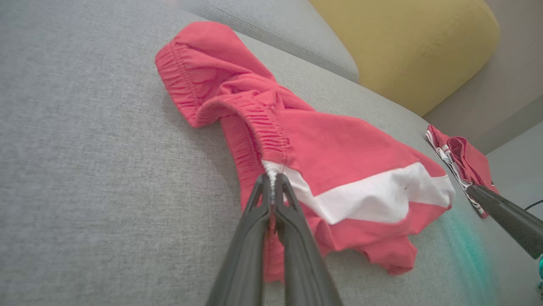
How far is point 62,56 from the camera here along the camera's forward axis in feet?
0.445

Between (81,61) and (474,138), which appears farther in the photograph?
(474,138)

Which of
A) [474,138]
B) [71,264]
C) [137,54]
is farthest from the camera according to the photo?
[474,138]

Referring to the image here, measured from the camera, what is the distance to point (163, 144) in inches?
5.23

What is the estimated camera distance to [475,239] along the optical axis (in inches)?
10.76

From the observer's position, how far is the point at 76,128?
0.113 metres

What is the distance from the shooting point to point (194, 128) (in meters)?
0.151

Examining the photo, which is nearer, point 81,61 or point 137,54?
point 81,61

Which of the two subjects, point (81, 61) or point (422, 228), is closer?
point (81, 61)

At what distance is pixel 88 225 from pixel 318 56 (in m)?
0.630

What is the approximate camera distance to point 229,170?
0.476 feet

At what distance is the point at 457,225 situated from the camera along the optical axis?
0.860 ft

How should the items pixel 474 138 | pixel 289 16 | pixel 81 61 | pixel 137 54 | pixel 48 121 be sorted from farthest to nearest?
pixel 474 138 → pixel 289 16 → pixel 137 54 → pixel 81 61 → pixel 48 121

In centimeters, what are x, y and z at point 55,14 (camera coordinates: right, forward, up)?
(-17.9, 15.7, 12.2)

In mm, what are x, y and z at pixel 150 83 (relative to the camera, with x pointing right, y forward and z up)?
(-92, 157, 60)

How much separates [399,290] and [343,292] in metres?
0.063

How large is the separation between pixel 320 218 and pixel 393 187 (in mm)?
58

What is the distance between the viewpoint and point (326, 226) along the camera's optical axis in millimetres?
113

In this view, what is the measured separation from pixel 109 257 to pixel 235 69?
13.1 cm

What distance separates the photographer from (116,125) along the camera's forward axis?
0.125 meters

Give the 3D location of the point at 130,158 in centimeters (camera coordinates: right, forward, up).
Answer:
(-8.1, 11.9, 0.2)

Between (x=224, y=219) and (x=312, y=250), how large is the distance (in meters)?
0.074

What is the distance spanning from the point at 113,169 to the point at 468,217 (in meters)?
0.427
